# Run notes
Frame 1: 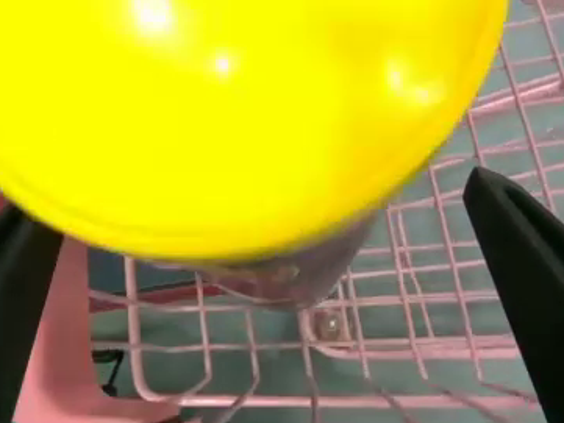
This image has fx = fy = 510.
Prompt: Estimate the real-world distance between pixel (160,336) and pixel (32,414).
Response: about 829 mm

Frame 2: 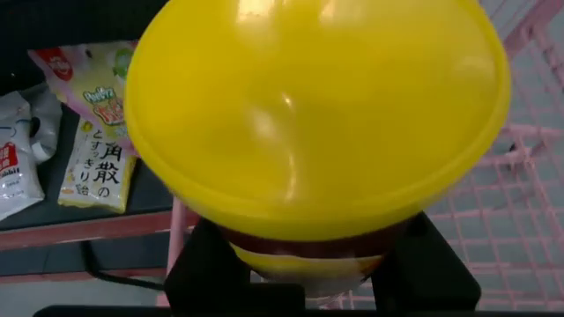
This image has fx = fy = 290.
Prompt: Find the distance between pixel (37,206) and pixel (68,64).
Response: about 314 mm

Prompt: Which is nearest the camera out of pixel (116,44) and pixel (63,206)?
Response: pixel (116,44)

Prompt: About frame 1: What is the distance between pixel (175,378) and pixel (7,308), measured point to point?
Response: about 863 mm

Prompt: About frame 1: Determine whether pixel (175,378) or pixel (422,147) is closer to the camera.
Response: pixel (422,147)

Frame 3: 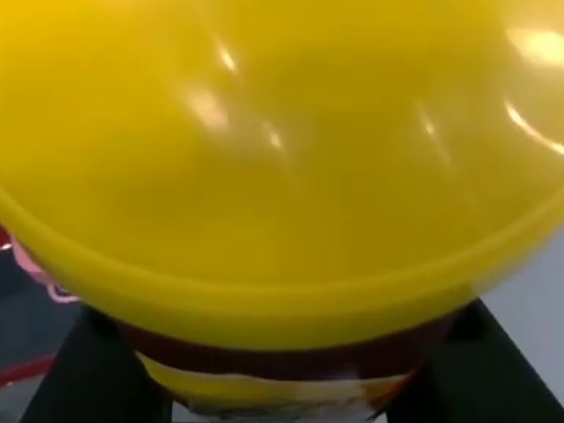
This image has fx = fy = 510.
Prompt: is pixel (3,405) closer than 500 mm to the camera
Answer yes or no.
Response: no

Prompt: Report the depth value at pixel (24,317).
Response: about 891 mm

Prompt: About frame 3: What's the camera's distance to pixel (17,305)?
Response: about 895 mm

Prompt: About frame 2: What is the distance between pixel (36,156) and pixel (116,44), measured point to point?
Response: about 360 mm

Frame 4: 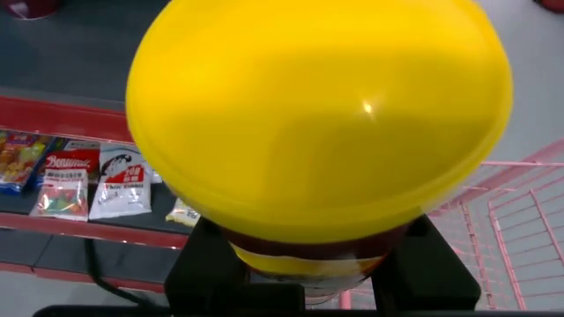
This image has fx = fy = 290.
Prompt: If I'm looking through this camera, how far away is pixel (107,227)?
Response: about 663 mm

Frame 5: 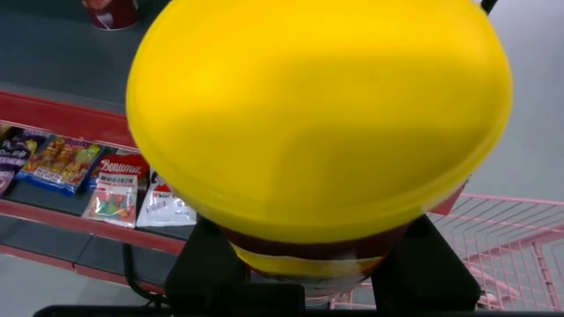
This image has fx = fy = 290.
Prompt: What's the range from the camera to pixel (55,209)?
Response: about 674 mm

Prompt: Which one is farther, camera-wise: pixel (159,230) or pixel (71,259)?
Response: pixel (71,259)

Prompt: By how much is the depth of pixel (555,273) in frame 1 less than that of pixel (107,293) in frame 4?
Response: 901 mm

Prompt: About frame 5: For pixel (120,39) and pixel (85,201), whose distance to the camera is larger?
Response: pixel (85,201)

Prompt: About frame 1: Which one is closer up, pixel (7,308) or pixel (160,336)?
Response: pixel (7,308)

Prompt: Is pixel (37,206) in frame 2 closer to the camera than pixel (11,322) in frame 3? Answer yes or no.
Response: yes

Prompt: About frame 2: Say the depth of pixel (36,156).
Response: about 503 mm

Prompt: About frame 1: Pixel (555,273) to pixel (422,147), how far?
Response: about 55 mm

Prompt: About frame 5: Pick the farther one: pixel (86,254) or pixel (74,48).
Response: pixel (86,254)

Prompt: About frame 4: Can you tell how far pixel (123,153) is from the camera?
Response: about 704 mm

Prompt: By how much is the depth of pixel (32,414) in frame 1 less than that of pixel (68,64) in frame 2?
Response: 177 mm

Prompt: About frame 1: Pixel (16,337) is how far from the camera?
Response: about 87 mm

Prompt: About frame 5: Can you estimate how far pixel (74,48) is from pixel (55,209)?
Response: about 486 mm

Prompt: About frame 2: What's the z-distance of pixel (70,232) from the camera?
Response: about 483 mm

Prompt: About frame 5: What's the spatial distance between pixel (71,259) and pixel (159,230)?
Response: about 603 mm

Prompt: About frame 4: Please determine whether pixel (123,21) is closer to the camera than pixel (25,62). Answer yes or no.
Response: no

